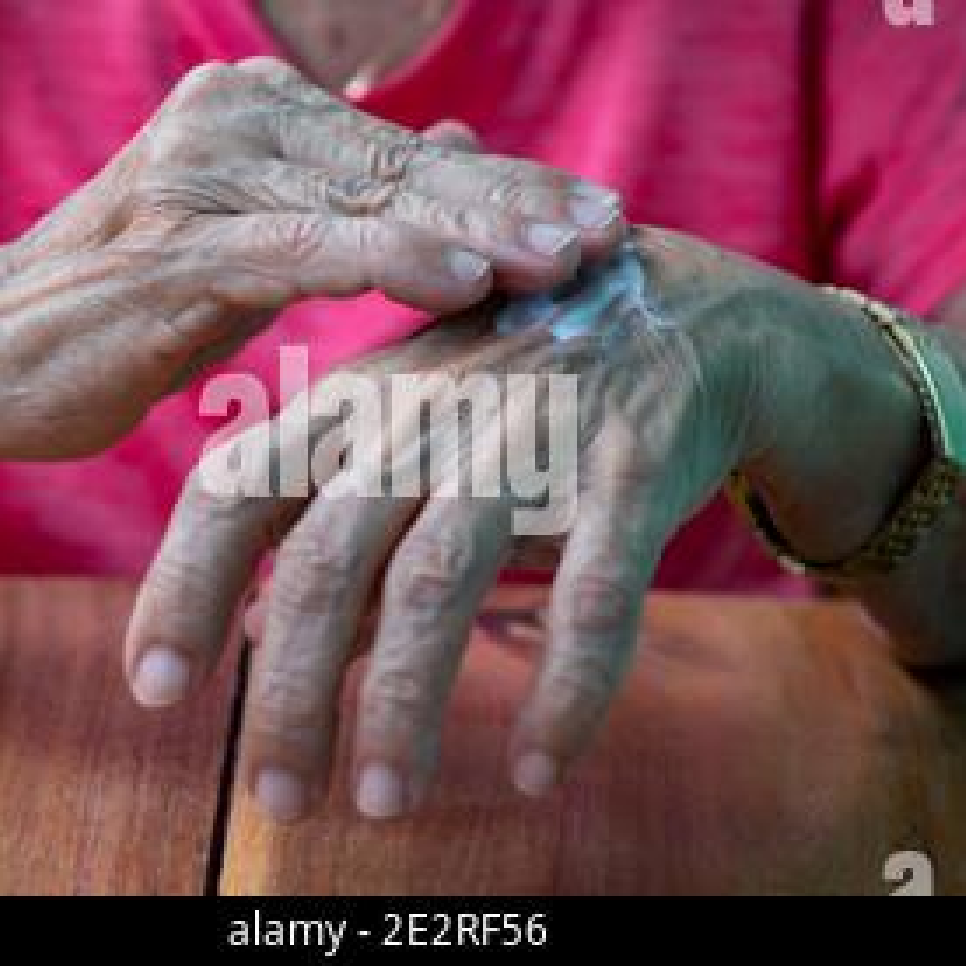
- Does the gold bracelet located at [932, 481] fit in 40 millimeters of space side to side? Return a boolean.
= False
